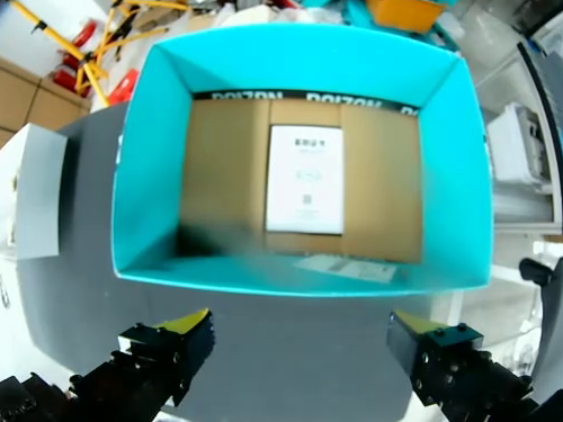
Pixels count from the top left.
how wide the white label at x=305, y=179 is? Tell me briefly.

Close to 11.4 centimetres.

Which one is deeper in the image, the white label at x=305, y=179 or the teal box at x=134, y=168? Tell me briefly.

The white label.

